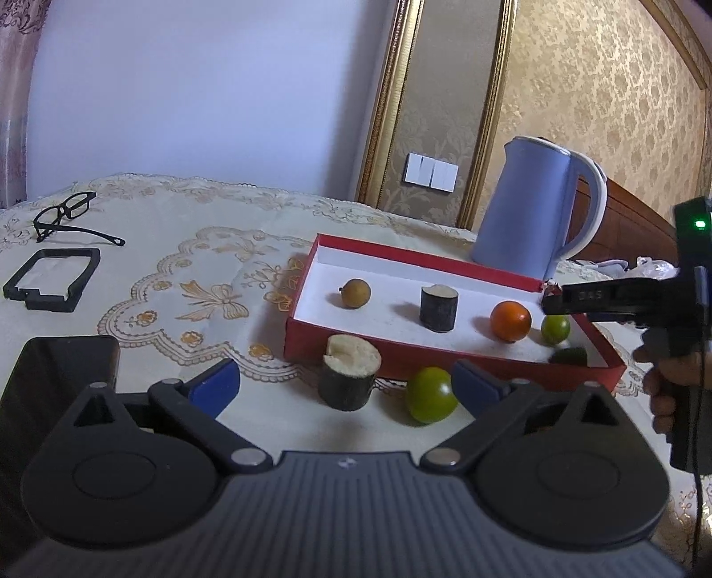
1. Quick one: depth of the green tomato at pixel (430, 400)? In inches, please. Leave out the unit.
7.0
2. What's the actual width across the small brown fruit at pixel (356, 292)? In inches, please. Leave out the unit.
1.1
3. between the green fruit at pixel (555, 329) and the cut cane stub at pixel (349, 377) which is further from camera
green fruit
4. Which one is farther, camera-wise: the blue kettle at pixel (534, 209) or the dark cane stub at pixel (438, 308)?
blue kettle
